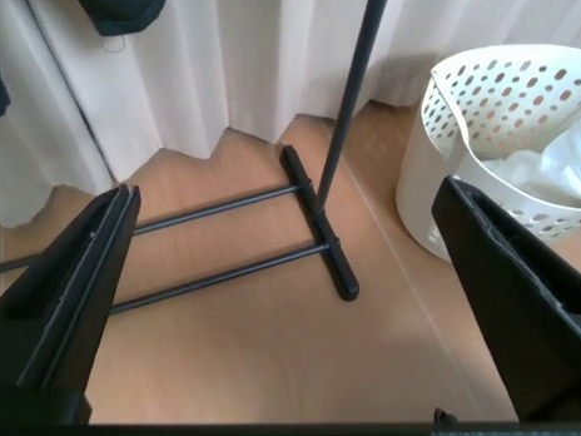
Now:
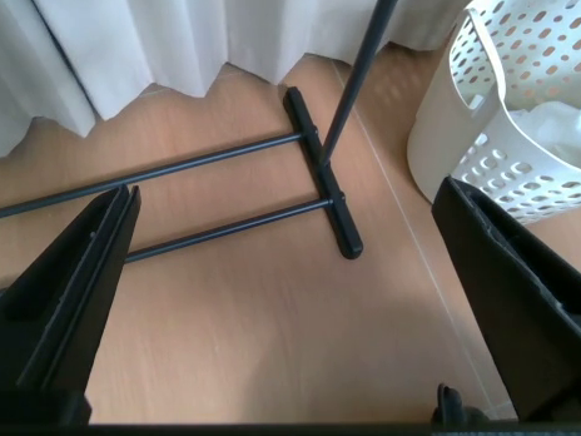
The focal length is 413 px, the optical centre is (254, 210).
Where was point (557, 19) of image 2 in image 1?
[515, 79]
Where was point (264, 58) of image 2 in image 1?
[262, 119]
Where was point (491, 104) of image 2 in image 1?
[459, 149]
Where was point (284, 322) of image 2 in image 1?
[287, 363]
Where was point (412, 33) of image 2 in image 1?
[391, 92]
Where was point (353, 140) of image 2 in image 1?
[346, 191]
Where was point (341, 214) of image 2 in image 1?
[336, 258]
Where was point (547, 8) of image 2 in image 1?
[505, 70]
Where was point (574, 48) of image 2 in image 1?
[534, 103]
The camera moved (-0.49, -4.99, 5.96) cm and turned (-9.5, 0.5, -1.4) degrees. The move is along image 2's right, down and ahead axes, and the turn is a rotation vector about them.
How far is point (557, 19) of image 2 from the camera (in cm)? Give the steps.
Same point in image 1: (515, 79)
Lens distortion: small
With the camera's turn undone = (515, 79) rotated by (9.5, -0.5, 1.4) degrees = (532, 7)
Parallax in x = 532 - 557 = -25 px
Pixels from centre = 532 - 254 = 278 px
Depth = (focal length * move right - pixels from centre * move ahead) / parallax = (413 * (-0.49) - 278 * 5.96) / (-25) = (-202.37 - 1656.88) / (-25) = -1859.25 / (-25) = 74.4 cm
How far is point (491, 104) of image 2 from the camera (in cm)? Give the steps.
Same point in image 1: (459, 149)
Lens distortion: small
With the camera's turn undone = (459, 149) rotated by (9.5, -0.5, 1.4) degrees = (465, 82)
Parallax in x = 465 - 491 = -26 px
Pixels from centre = 465 - 254 = 211 px
Depth = (focal length * move right - pixels from centre * move ahead) / parallax = (413 * (-0.49) - 211 * 5.96) / (-26) = (-202.37 - 1257.56) / (-26) = -1459.93 / (-26) = 56.2 cm
